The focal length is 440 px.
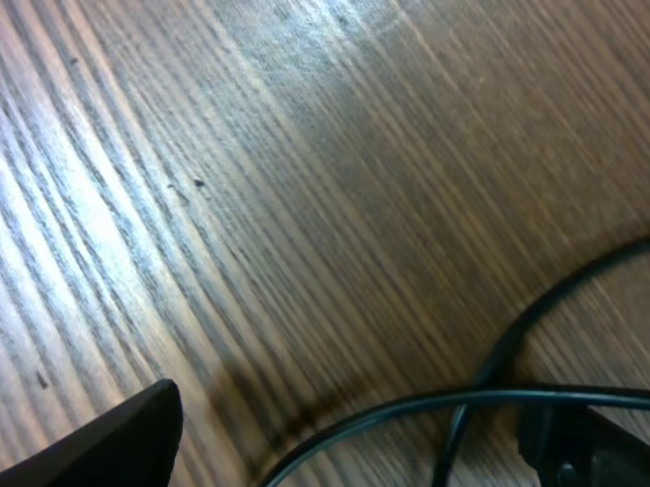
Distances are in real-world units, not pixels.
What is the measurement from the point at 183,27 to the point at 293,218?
0.05m

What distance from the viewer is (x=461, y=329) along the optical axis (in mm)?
98

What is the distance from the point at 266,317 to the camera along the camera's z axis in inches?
4.14

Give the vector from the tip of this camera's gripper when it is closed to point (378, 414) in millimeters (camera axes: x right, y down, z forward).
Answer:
(5, 4, 5)

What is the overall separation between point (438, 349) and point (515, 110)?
0.06 meters

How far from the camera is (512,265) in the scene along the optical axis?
0.10m

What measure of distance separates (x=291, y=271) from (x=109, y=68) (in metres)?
0.07

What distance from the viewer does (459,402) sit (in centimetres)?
9.6

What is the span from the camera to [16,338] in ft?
0.38

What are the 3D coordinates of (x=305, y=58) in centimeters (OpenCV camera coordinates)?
(-0.4, -4.3, 10.3)

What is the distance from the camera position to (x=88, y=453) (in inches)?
2.57

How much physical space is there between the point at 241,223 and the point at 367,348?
42 mm

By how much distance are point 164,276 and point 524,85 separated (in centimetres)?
9.5

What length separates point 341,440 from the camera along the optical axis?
102 millimetres

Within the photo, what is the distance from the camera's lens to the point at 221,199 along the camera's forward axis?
0.11m

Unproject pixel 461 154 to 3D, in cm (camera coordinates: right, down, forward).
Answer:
(3.1, -2.0, 9.8)

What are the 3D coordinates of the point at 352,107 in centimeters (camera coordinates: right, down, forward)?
(0.7, -3.2, 10.2)

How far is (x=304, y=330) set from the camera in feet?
0.34

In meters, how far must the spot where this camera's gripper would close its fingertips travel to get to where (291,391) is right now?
0.02

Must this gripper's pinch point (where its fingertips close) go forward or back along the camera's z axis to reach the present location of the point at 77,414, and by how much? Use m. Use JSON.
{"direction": "forward", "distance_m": 0.018}

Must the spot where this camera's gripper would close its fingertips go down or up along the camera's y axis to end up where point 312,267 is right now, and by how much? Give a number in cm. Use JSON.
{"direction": "up", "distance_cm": 2.9}

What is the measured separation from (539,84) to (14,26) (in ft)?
0.42
